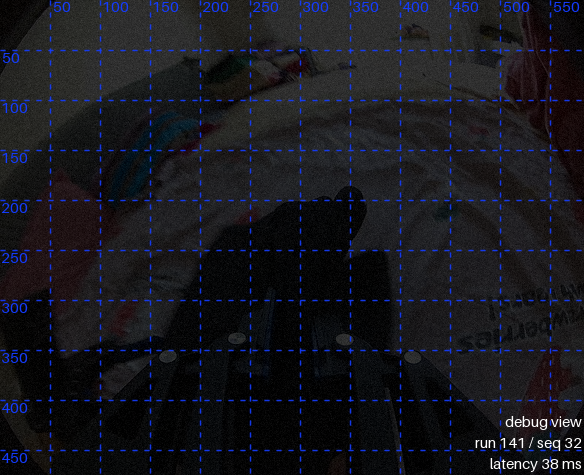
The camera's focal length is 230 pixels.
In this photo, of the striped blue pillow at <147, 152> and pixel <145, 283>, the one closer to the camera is pixel <145, 283>.
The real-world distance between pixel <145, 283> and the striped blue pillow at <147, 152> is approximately 63 cm.
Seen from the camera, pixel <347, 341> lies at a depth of 7 cm.
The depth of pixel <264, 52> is 146 cm.
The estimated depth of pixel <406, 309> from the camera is 17 cm.
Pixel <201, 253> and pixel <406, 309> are 30 cm apart.
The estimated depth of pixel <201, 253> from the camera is 34 cm.
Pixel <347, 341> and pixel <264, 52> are 220 cm apart.
